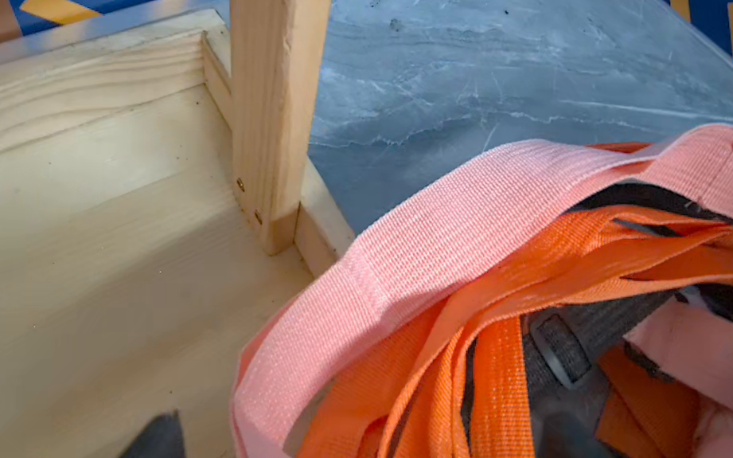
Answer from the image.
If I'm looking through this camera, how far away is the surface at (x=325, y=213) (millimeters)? Roughly 274 millimeters.
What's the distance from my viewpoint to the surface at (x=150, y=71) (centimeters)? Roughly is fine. Somewhere near 32 centimeters.
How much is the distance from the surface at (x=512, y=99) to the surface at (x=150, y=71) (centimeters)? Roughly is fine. I'd say 26 centimeters.
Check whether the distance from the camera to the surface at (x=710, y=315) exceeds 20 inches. No.
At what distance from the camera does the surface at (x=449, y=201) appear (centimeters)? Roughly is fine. Approximately 21 centimeters.
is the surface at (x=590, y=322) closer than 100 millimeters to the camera No.
